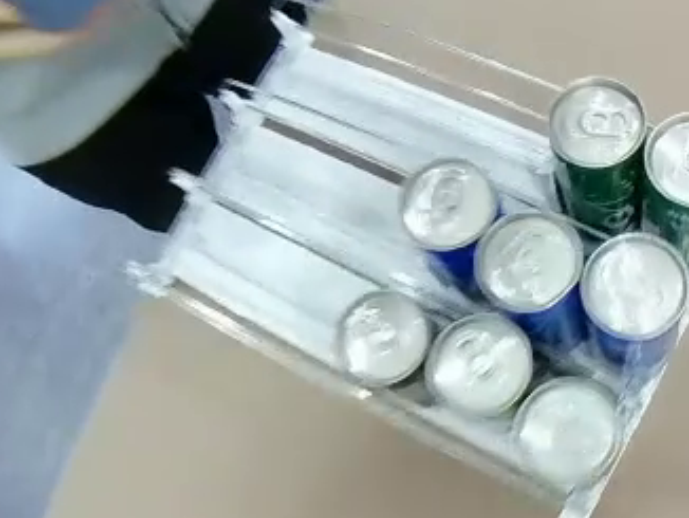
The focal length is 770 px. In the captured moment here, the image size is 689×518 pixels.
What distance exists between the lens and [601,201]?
1.312 feet

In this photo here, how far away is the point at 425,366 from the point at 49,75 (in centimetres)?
41.6

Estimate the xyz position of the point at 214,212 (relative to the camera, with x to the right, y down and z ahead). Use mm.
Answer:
(-103, -37, 595)

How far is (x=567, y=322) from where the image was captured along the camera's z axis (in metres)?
0.39

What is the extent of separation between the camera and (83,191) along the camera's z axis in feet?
2.50

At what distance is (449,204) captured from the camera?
1.261ft

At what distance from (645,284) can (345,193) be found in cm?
27.0

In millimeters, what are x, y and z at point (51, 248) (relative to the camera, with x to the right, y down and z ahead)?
(-740, -41, 1834)

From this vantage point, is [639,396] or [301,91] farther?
[301,91]

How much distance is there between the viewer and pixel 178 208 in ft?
2.80

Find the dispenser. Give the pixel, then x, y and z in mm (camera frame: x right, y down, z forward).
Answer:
[320,161], at (-19, -74, 576)

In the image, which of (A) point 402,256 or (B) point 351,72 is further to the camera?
(B) point 351,72

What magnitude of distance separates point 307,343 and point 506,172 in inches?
7.25

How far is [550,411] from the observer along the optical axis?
0.35 m

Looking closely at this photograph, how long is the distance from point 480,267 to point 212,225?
11.17 inches

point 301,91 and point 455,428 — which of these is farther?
point 301,91

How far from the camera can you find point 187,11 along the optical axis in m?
0.64

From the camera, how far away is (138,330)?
59.8 centimetres
